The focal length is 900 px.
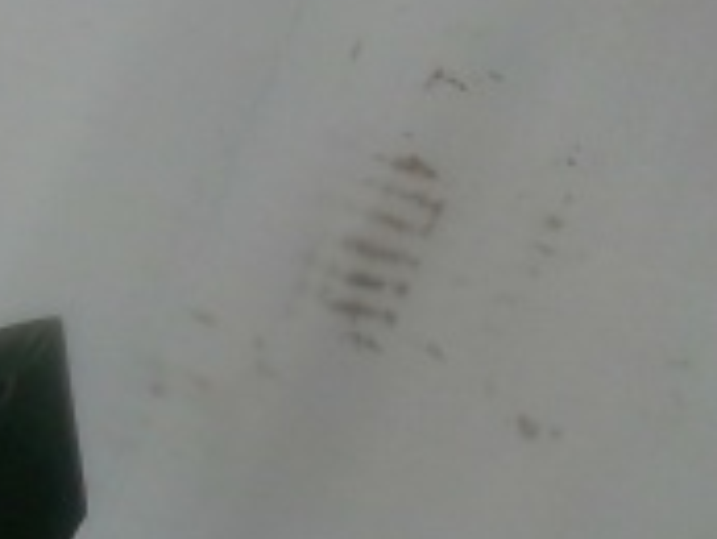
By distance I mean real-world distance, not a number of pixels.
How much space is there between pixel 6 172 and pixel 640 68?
23.6 cm

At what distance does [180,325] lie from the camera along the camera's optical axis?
333 millimetres

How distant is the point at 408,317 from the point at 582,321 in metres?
0.063

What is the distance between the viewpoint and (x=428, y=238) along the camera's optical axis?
0.328 m

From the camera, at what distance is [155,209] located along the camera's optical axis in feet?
1.102

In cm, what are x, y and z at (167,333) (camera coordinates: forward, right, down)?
(33.3, -7.0, 2.4)

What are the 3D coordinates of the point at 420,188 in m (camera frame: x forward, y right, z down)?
(0.329, 0.023, -0.029)

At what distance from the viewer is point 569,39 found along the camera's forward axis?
1.078 feet

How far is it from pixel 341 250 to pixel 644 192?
111mm

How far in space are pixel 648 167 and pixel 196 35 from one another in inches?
6.75

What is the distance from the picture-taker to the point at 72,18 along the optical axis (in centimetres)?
34.2

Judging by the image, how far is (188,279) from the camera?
0.334m

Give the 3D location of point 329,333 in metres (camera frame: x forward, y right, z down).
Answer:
(0.329, -0.011, 0.024)

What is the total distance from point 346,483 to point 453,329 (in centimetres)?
6.8

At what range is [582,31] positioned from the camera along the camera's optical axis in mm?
328

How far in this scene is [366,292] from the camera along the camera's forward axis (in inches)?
12.94

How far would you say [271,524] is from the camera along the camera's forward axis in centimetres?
32.6
